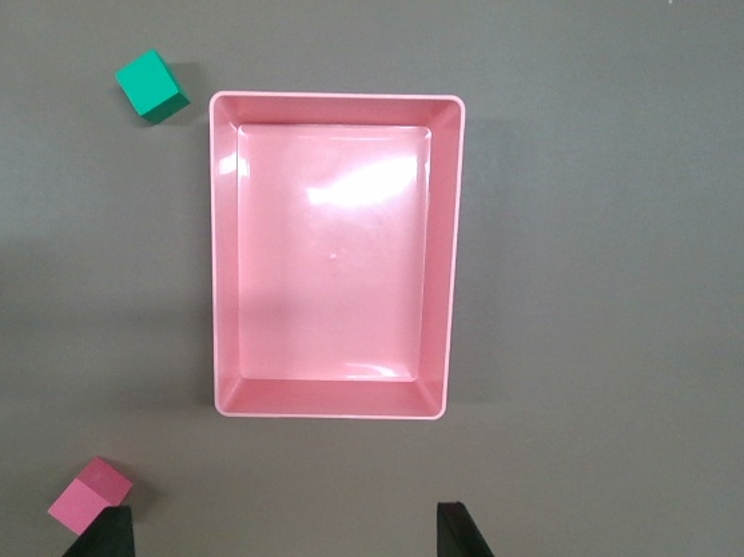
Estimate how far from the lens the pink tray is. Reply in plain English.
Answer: The range from the camera to the pink tray is 59.0 centimetres.
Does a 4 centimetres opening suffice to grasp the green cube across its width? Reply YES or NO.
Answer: NO
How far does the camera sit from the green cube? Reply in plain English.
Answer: In this image, the depth of the green cube is roughly 52.5 centimetres.
